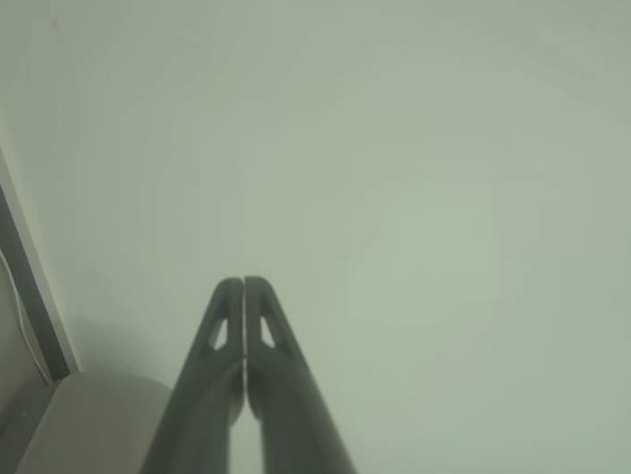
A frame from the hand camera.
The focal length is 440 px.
Question: Can you tell if pixel (64,304) is closer to the camera than pixel (147,7)? Reply YES or NO.
Answer: NO

Question: How far away does pixel (397,59) sit from the point where this was shot? Use a full sentence.
Answer: Pixel (397,59) is at a depth of 66.0 cm.

Question: Could you estimate how far pixel (508,147) is from the camera? Use a full sentence.
Answer: Seen from the camera, pixel (508,147) lies at a depth of 73.0 cm.

Question: Seen from the camera, which is farther off, pixel (199,220) or pixel (478,428)? Use a full sentence.
Answer: Between pixel (199,220) and pixel (478,428), the greater distance from the camera belongs to pixel (478,428).

Question: what's the real distance pixel (199,220) to pixel (478,428)
Use a full sentence.
Answer: The vector from pixel (199,220) to pixel (478,428) has a length of 77.5 cm.

Question: I need to know if pixel (43,179) is closer than 100 cm to the camera. Reply YES or NO.
Answer: YES

Question: need distance pixel (64,304) to pixel (397,59)
Use a full sentence.
Answer: From pixel (64,304) to pixel (397,59) it is 75.2 cm.

